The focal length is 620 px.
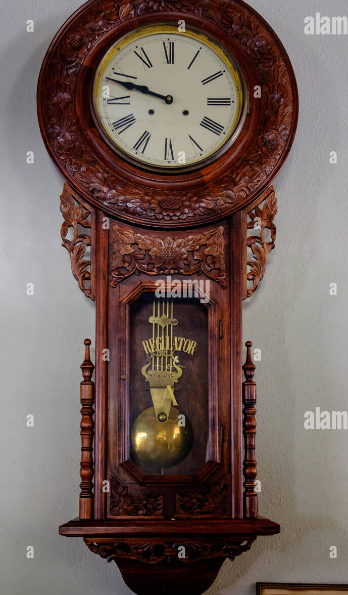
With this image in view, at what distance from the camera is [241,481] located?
4.75 ft

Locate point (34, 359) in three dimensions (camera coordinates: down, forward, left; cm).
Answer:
(16, 159, 36)

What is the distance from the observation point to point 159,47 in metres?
1.59

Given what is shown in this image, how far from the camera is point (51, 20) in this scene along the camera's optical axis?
1666mm

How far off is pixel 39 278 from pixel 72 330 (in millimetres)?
163

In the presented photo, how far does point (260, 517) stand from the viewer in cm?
145

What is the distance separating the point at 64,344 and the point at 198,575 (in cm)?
65

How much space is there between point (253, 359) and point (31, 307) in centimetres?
59

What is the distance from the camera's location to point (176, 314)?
4.95 feet

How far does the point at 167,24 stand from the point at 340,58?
1.58ft

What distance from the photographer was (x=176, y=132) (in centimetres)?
157

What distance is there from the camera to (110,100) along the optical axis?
1.57 metres

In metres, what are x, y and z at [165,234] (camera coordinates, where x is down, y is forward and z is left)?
(-0.16, 1.54, 0.02)

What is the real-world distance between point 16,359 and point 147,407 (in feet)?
1.23

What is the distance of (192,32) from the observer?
62.4 inches

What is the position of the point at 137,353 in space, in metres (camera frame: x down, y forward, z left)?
(0.14, 1.49, 0.09)

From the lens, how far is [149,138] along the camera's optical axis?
1564 mm

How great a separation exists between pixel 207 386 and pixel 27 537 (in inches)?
23.1
